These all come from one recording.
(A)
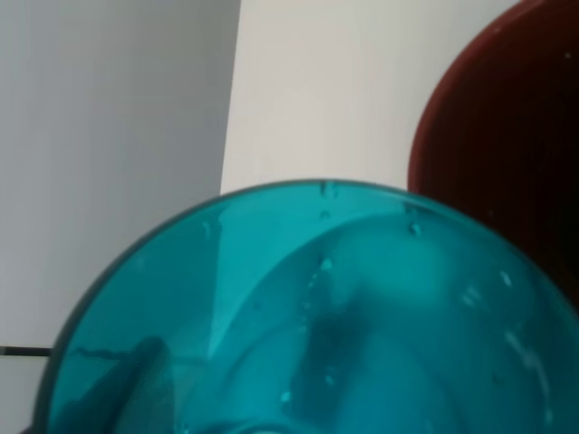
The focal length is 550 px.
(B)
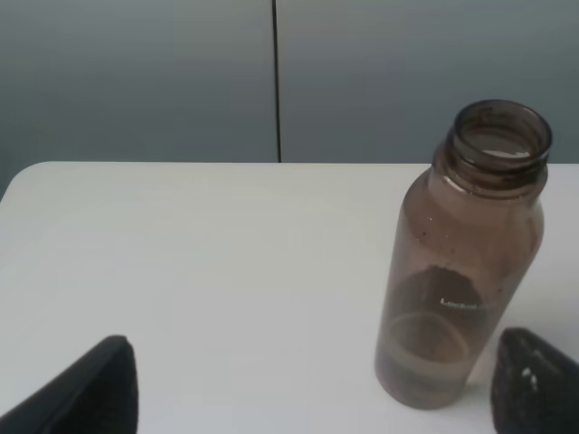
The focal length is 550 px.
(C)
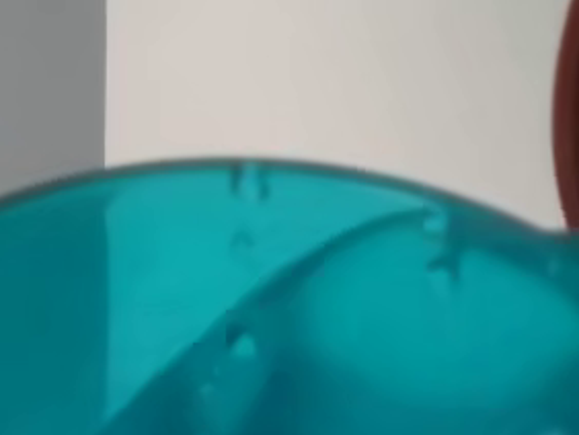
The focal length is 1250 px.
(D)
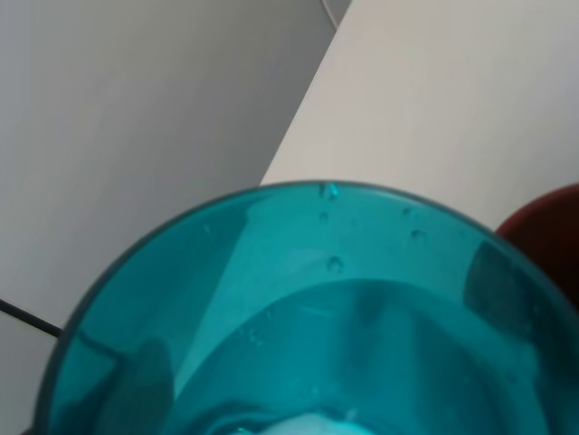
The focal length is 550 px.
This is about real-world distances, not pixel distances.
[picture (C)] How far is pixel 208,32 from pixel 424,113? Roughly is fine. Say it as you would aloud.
Three inches
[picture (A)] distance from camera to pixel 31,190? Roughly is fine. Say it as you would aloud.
Thirteen inches
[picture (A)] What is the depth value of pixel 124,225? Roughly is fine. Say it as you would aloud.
Fourteen inches
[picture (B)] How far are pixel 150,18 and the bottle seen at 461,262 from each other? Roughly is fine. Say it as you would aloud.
Eighteen inches
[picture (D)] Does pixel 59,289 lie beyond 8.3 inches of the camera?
Yes
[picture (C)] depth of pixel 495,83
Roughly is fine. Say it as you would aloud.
Ten inches
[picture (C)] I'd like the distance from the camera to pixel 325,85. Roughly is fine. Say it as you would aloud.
Eleven inches
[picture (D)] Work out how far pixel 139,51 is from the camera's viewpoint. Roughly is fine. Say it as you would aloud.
Fourteen inches
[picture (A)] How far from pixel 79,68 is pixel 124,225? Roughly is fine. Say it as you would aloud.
Four inches
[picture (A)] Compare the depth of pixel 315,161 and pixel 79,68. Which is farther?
Pixel 79,68
